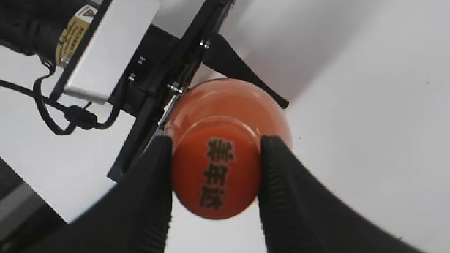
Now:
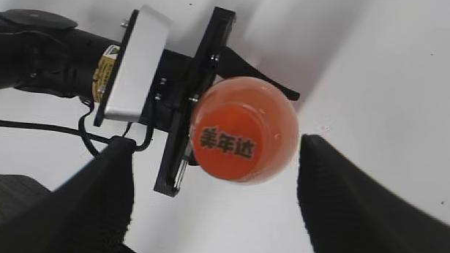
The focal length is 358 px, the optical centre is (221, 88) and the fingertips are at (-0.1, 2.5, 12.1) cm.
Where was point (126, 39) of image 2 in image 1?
[105, 7]
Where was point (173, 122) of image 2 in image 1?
[144, 108]
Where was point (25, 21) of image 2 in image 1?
out of view
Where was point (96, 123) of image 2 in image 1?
[54, 97]
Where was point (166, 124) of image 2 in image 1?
[135, 108]
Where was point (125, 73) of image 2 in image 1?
[98, 44]
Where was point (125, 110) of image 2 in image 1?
[90, 90]
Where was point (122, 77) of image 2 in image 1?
[94, 48]
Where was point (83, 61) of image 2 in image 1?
[49, 17]
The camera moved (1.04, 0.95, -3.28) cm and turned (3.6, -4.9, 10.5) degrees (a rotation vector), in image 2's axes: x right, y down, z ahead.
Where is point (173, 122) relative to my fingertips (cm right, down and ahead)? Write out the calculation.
In image 1: (144, 108)
Lens distortion: small
With the camera's turn undone = (144, 108) rotated by (-3.6, 4.9, -10.5) degrees = (182, 141)
Parallax in y = 141 - 122 = 19 px
Pixels from centre = 141 - 88 = 53 px
Depth = (focal length * move down - pixels from centre * move ahead) / parallax = (358 * 0.95 - 53 * (-3.28)) / 19 = (340.1 - (-173.84)) / 19 = 513.94 / 19 = 27.0 cm
Right of the camera = (x - centre x) * depth / focal length = (173 - 221) * 27.0 / 358 = -3.6 cm
Down from the camera = (y - centre y) * depth / focal length = (122 - 88) * 27.0 / 358 = 2.6 cm
From the fingertips = (right, down, depth) - fingertips = (-3.6, 2.6, 27.0) - (-0.1, 2.5, 12.1) = (-3.5, 0.1, 14.9) cm
If I closed now, would that point be between the fingertips? no
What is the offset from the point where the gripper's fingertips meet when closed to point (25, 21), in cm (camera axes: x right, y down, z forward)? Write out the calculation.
In image 1: out of view, so can't triangulate
Depth ≈ 28.2 cm
Right of the camera ≈ -15.2 cm
Down from the camera ≈ -5.2 cm
From the fingertips = (right, down, depth) - fingertips = (-15.2, -5.2, 28.2) - (-0.1, 2.5, 12.1) = (-15.1, -7.7, 16.1) cm
If I closed now, would that point be between the fingertips? no
